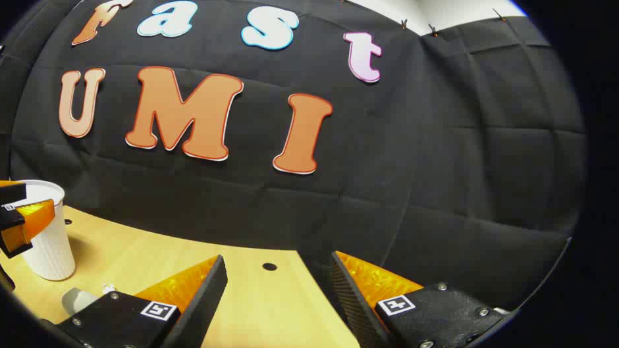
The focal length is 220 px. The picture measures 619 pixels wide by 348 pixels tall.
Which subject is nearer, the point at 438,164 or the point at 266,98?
the point at 266,98

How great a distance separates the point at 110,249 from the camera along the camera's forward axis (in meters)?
0.405

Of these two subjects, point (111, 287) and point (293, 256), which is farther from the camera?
point (293, 256)

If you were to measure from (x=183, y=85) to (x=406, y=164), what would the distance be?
0.877 meters

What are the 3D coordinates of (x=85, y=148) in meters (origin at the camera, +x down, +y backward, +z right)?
(-0.113, -0.426, -0.733)

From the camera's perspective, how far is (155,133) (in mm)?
523

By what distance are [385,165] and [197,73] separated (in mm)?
748

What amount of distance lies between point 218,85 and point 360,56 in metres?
0.529

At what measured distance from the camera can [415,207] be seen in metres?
0.913

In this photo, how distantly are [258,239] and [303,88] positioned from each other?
604 millimetres

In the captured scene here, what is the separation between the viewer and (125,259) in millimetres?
405

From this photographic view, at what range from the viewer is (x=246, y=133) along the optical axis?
0.622 metres

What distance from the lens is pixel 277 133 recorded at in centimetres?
65.6

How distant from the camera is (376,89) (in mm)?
747

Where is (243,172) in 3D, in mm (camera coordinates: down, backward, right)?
(-9, -649, -201)

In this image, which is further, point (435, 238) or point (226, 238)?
point (435, 238)

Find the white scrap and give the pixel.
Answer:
(109, 288)

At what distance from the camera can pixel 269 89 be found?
61.5 centimetres

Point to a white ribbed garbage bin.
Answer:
(45, 239)
